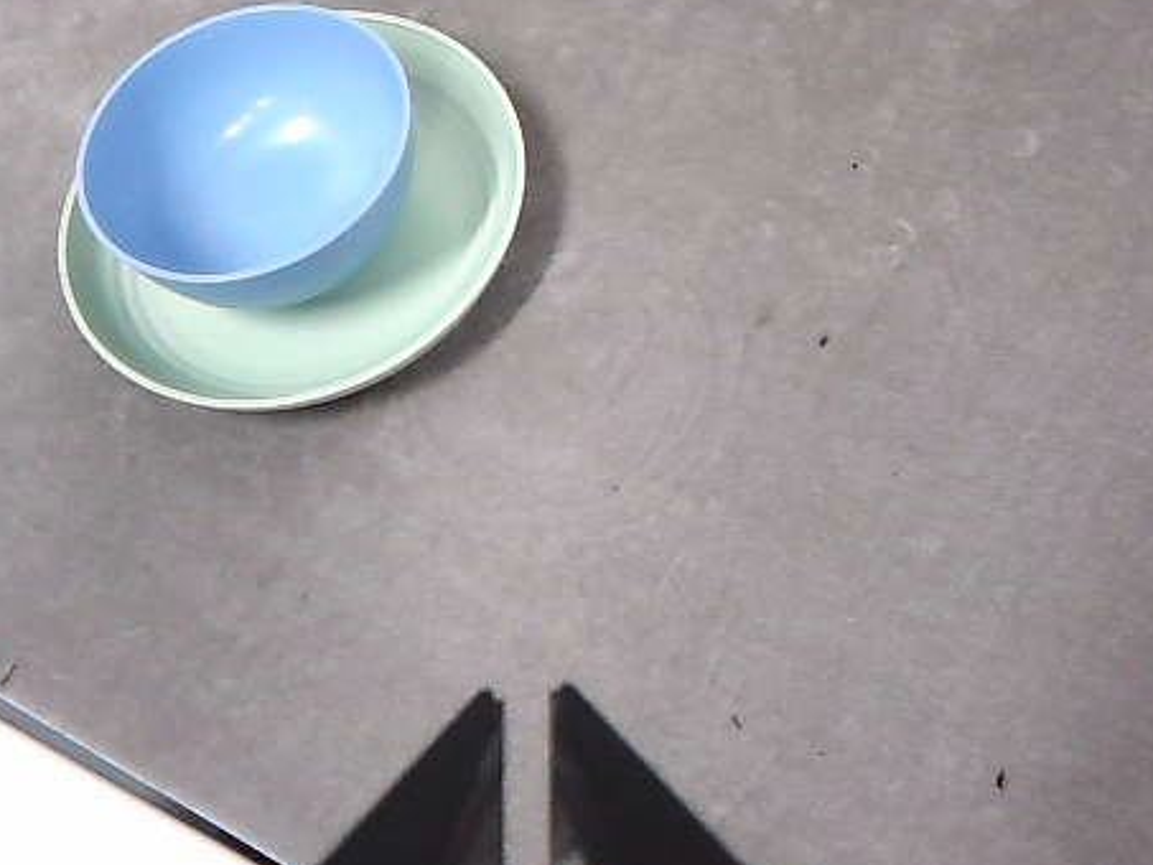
Query: Tell me if the bowl at pixel <243, 161> is wider than 24 centimeters.
1) Yes
2) No
Result: 2
Query: what depth is the bowl at pixel <243, 161> at
1) 69.5 centimeters
2) 35.0 centimeters
3) 49.3 centimeters
Result: 3
